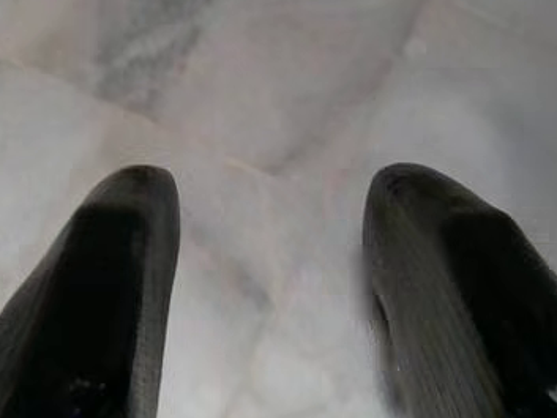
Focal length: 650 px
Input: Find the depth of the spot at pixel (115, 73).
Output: I'd estimate 69.2 centimetres.
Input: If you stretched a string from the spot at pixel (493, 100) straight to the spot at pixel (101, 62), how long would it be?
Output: Looks like 42.4 centimetres.
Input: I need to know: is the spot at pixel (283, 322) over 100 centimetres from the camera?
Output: No
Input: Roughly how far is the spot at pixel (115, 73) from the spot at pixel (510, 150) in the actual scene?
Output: Approximately 42.9 centimetres.
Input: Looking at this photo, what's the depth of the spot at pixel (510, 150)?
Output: 66.5 centimetres from the camera.
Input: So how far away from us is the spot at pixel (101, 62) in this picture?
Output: Depth: 69.4 centimetres.
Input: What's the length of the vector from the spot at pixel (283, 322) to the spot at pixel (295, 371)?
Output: They're about 5.2 centimetres apart.
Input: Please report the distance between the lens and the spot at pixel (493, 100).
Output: The camera is 66.4 centimetres from the spot at pixel (493, 100).
